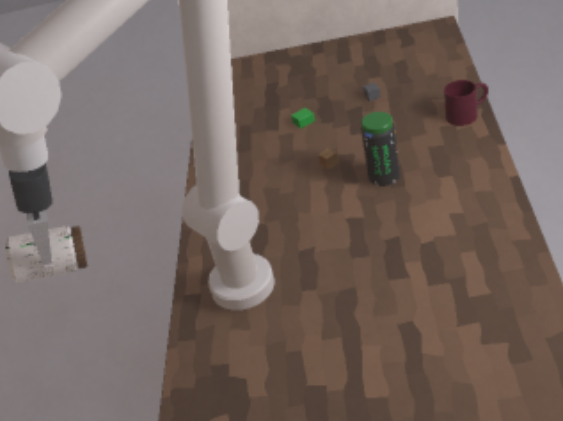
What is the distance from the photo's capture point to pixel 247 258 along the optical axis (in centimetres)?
147.1

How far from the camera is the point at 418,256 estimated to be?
1.526m

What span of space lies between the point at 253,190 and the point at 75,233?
2.125 feet

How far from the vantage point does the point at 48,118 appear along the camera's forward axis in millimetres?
1023

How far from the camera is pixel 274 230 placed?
1.662 meters

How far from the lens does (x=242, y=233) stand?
1.410 meters

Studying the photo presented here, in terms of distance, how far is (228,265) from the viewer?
4.797 ft

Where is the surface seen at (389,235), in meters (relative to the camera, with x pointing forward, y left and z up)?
(1.585, -0.214, -0.050)

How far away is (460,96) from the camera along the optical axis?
1761 mm

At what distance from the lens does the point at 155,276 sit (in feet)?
8.949

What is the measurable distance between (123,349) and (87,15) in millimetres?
1638

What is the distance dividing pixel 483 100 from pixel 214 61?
2.689 feet

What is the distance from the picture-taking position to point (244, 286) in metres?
1.501

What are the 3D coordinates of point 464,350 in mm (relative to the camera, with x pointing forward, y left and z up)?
(1342, -305, -235)

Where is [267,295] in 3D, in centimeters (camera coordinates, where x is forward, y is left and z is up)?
(151.1, 2.8, -16.4)
